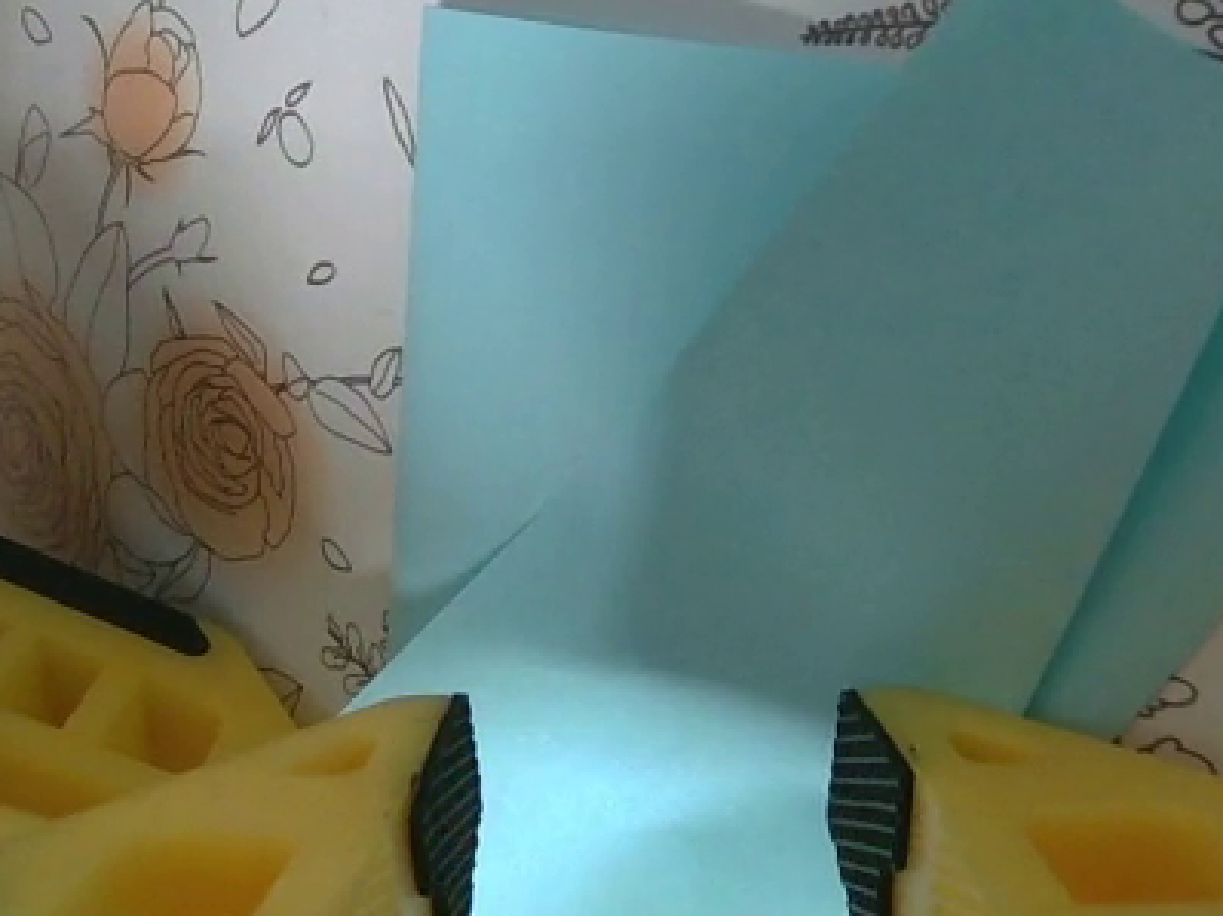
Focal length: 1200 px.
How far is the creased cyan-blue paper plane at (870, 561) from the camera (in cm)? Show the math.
Actual size ≈ 3.6 cm
Endpoints: (642, 406), (1037, 675)
Apparent size = √((1037 − 642)² + (675 − 406)²) = 478 px
Distance = focal length × actual size ÷ apparent size = 1200 × 3.6 ÷ 478 = 9.0 cm
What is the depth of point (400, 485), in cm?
11.8
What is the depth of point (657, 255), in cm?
9.6
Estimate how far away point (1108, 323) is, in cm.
7.7
